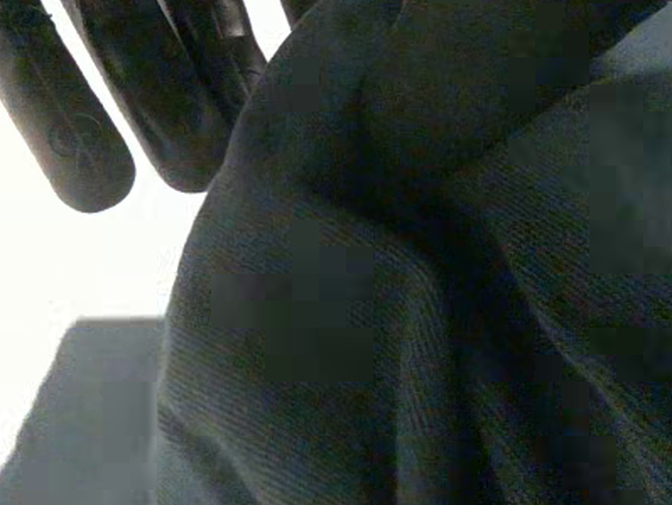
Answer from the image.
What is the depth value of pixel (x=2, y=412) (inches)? Its depth is about 15in.
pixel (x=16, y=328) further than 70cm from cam no
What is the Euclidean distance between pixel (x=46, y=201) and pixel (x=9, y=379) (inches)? Roughly 7in in a straight line.
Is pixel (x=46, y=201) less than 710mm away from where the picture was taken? yes
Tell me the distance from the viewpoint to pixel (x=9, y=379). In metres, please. That's 0.38m.
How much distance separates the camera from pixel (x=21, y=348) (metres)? I'd say 0.40m.
